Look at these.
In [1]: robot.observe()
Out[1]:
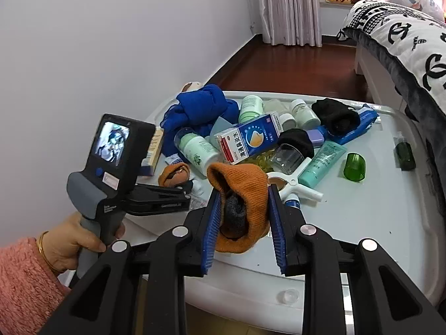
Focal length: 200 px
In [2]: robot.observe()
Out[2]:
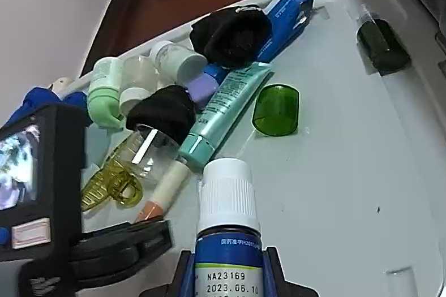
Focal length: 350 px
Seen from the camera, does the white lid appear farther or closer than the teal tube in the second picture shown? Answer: Closer.
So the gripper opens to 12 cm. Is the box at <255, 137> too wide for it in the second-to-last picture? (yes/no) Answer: No.
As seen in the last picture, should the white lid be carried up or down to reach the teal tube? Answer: Up.
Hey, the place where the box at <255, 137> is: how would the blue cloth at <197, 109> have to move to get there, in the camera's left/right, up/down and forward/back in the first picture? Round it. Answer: Right 10 cm / down 5 cm / back 3 cm.
